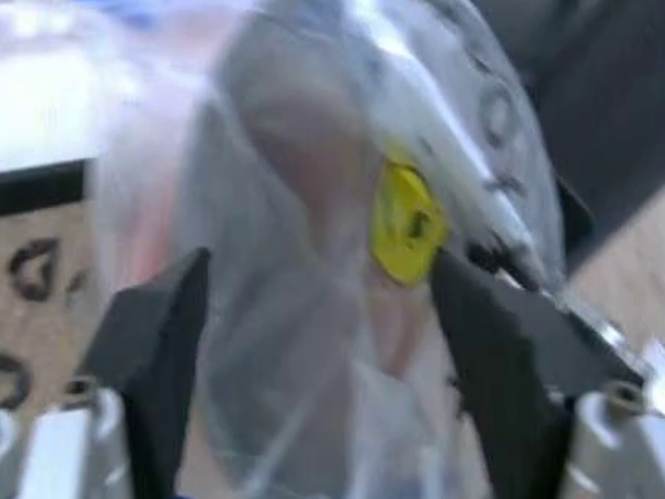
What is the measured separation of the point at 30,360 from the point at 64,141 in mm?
184

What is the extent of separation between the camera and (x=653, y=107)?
706mm

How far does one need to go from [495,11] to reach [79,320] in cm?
106.0

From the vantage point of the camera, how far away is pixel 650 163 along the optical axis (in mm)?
738

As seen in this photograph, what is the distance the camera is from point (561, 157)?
2.560ft

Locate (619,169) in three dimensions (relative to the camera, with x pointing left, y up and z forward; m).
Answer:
(-0.398, 0.082, 0.751)

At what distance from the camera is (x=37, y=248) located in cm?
54.7

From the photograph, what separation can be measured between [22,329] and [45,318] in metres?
0.03

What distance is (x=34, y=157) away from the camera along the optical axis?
0.53 meters

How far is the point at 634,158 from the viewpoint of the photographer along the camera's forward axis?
0.74 m

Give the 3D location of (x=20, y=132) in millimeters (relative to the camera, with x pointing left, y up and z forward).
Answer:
(325, 92, 499)

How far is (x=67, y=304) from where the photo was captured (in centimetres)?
53.6

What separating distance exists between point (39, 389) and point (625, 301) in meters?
0.99

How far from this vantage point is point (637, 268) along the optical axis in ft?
3.49

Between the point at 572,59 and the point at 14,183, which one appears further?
the point at 572,59

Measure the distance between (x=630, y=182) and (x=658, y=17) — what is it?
0.545ft

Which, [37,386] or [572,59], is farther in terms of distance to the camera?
[572,59]

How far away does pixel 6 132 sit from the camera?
0.49 meters

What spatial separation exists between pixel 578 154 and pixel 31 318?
2.428 feet

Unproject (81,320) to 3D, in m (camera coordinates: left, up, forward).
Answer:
(0.281, -0.059, 0.536)
